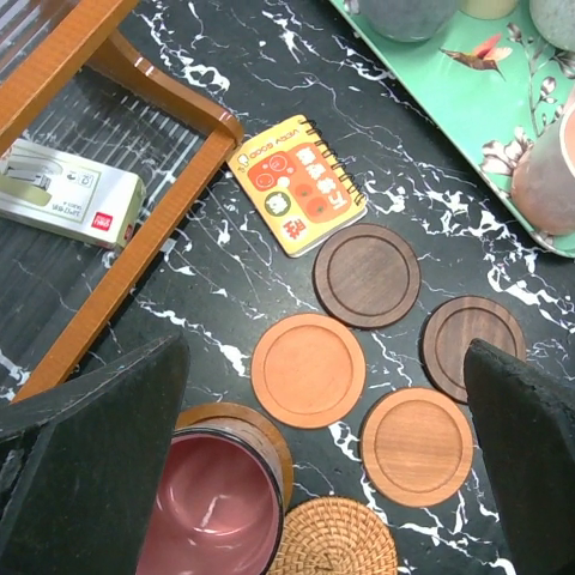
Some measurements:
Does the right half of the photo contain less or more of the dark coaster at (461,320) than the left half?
more
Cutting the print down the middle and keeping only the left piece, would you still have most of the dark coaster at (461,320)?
no
